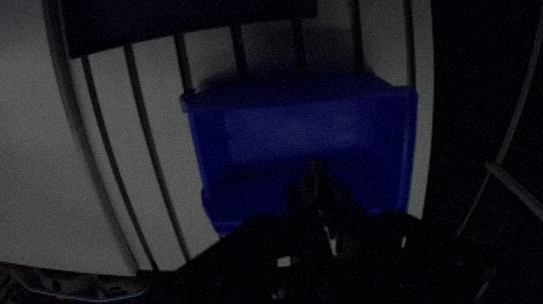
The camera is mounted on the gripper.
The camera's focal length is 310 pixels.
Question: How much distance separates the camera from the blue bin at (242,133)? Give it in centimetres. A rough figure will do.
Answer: I'd estimate 28 centimetres.

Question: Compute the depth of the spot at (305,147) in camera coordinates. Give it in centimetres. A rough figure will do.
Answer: The camera is 28 centimetres from the spot at (305,147).

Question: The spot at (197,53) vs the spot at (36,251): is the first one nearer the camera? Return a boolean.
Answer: True

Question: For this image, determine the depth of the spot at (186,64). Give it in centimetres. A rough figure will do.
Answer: Around 26 centimetres.

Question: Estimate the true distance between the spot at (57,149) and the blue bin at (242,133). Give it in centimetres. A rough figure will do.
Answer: Just about 20 centimetres.

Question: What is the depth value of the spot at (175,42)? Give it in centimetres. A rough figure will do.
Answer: The camera is 25 centimetres from the spot at (175,42).

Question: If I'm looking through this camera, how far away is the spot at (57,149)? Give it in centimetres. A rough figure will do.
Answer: Approximately 28 centimetres.

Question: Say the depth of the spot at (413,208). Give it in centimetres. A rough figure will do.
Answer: 31 centimetres from the camera.

